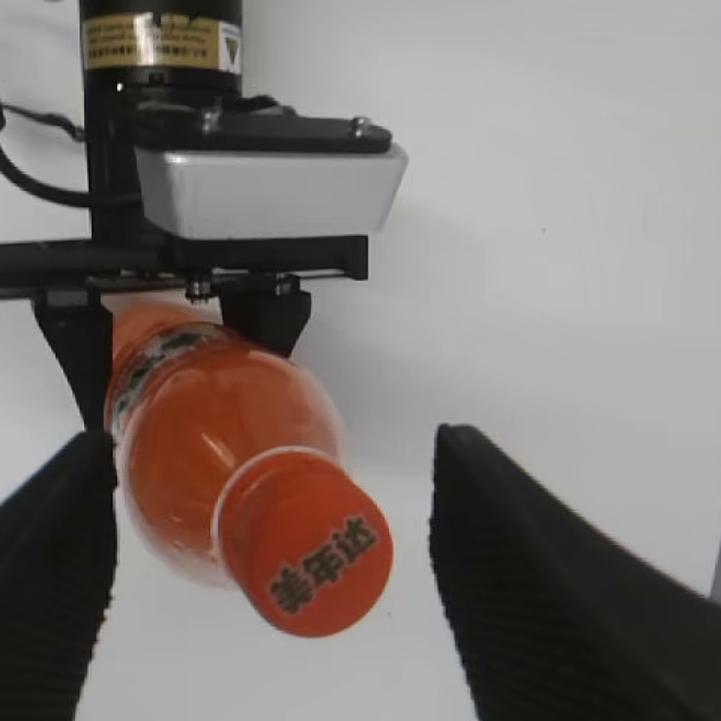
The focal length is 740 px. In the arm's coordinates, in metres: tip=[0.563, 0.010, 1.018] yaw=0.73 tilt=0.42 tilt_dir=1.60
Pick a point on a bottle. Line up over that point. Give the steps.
Bottle: pixel (239, 488)
Where the gripper would land: (243, 448)
Gap right in the image ≈ -0.002 m
Gap up in the image ≈ -0.005 m
Image right, in the arm's axes = (cos(yaw), sin(yaw)) = (cos(0.73), sin(0.73)) = (0.745, 0.667)
Image up, in the arm's axes = (-sin(yaw), cos(yaw)) = (-0.667, 0.745)
Move = gap right · image right + gap up · image up = -0.002 · (0.745, 0.667) + (-0.005) · (-0.667, 0.745) = (0.002, -0.005) m
Goal = tip + move = (0.563, 0.010) + (0.002, -0.005) = (0.565, 0.005) m
Distance to move = √(0.002² + (-0.005)²) = 0.005 m
Lined up already (within 0.02 m)? 0.005 < 0.02, so yes
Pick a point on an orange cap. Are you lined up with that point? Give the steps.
Orange cap: pixel (305, 541)
Where the gripper would land: (243, 448)
Gap right in the image ≈ 0.006 m
Gap up in the image ≈ -0.012 m
Image right, in the arm's axes = (cos(yaw), sin(yaw)) = (cos(0.73), sin(0.73)) = (0.745, 0.667)
Image up, in the arm's axes = (-sin(yaw), cos(yaw)) = (-0.667, 0.745)
Move = gap right · image right + gap up · image up = 0.006 · (0.745, 0.667) + (-0.012) · (-0.667, 0.745) = (0.012, -0.005) m
Goal = tip + move = (0.563, 0.010) + (0.012, -0.005) = (0.575, 0.005) m
Distance to move = √(0.012² + (-0.005)²) = 0.013 m
Lined up (within 0.02 m)? 0.013 < 0.02, so yes
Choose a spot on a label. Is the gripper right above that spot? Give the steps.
Label: pixel (119, 41)
Where the gripper would land: (243, 448)
Gap right in the image ≈ -0.011 m
Gap up in the image ≈ 0.106 m
Image right, in the arm's axes = (cos(yaw), sin(yaw)) = (cos(0.73), sin(0.73)) = (0.745, 0.667)
Image up, in the arm's axes = (-sin(yaw), cos(yaw)) = (-0.667, 0.745)
Move = gap right · image right + gap up · image up = -0.011 · (0.745, 0.667) + 0.106 · (-0.667, 0.745) = (-0.079, 0.072) m
Goal = tip + move = (0.563, 0.010) + (-0.079, 0.072) = (0.484, 0.082) m
Distance to move = √((-0.079)² + 0.072²) = 0.107 m
Lined up (within 0.02 m)? 0.107 ≥ 0.02, so no
